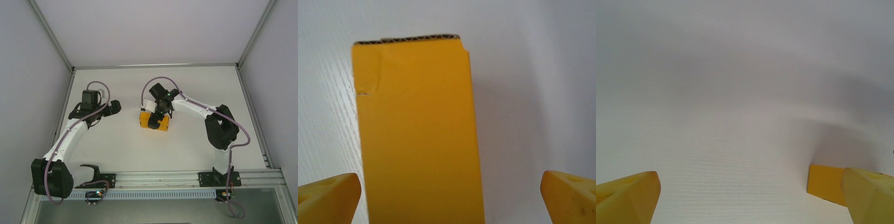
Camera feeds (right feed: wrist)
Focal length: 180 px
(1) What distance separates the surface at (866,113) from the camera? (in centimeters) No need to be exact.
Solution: 34
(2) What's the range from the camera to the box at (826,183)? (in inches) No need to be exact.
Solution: 9
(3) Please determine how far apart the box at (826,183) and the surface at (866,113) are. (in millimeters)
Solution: 179
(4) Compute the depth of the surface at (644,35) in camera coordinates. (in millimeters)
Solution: 232
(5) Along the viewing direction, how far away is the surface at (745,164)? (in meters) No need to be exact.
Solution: 0.24
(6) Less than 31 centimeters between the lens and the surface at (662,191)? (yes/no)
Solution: yes
